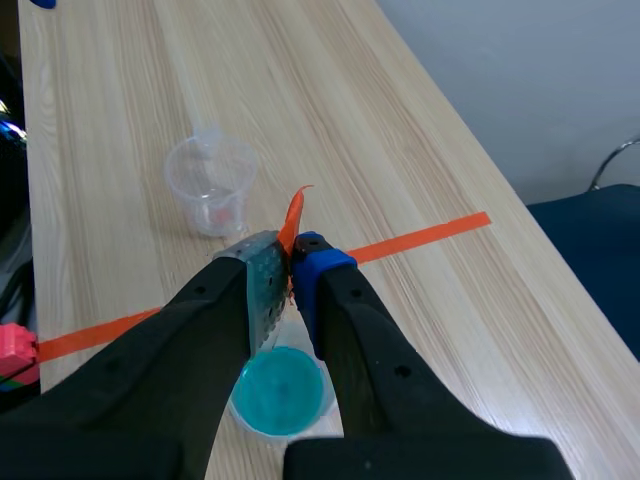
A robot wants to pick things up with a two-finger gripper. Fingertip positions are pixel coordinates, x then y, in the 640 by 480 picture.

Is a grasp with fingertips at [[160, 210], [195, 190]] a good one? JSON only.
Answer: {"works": true}

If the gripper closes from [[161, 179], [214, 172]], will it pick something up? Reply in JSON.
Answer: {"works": true}

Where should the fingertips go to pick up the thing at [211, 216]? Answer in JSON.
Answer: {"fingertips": [[159, 156], [222, 188]]}

